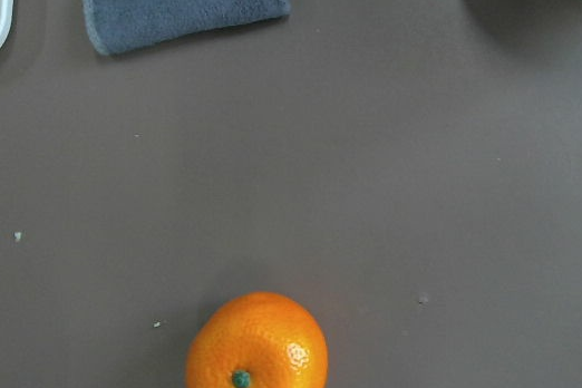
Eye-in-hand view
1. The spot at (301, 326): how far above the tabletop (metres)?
0.040
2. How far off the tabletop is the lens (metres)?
0.301
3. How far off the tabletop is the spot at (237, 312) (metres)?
0.045
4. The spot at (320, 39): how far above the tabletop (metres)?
0.000
